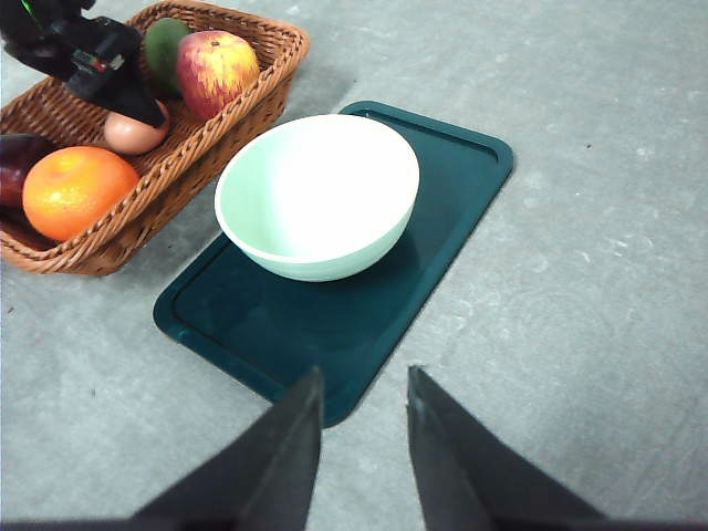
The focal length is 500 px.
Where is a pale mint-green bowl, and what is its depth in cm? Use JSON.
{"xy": [315, 198], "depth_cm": 36.7}
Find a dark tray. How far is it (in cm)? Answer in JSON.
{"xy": [263, 326], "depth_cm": 33.6}
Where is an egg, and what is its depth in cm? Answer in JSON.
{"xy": [128, 137], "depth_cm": 41.5}
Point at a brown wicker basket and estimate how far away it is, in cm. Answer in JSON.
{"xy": [175, 170], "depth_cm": 35.6}
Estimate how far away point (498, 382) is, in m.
0.298
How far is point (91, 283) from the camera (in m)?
0.381
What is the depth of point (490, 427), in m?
0.284
